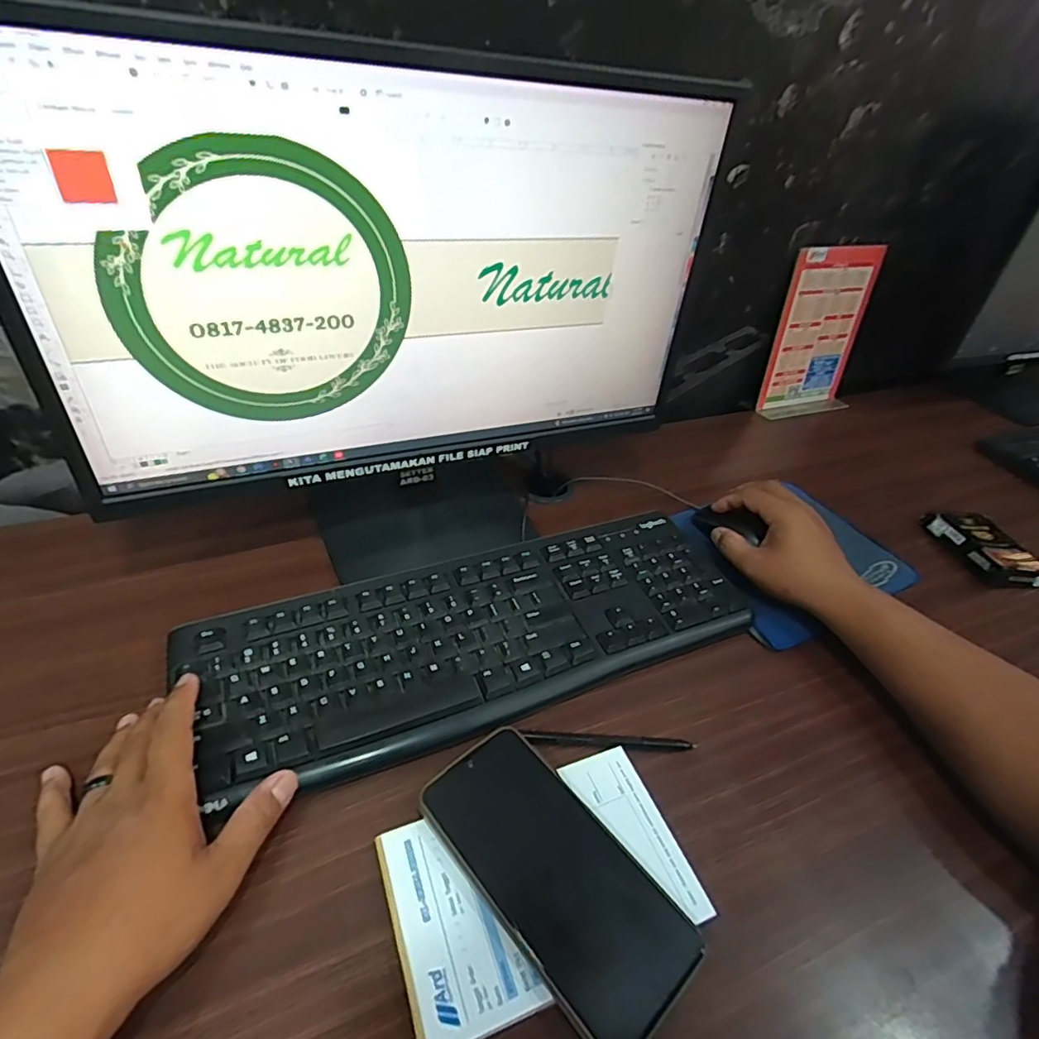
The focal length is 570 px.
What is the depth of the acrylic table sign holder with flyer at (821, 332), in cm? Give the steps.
Endpoints: (843, 246), (796, 416)
Physical size: about 24.0 cm
Size in the image = sqrt((843 - 796)^2 + (416 - 246)^2) = 176 px
Depth = focal length * physical size / size in the image = 570 * 24.0 / 176 = 77.7 cm
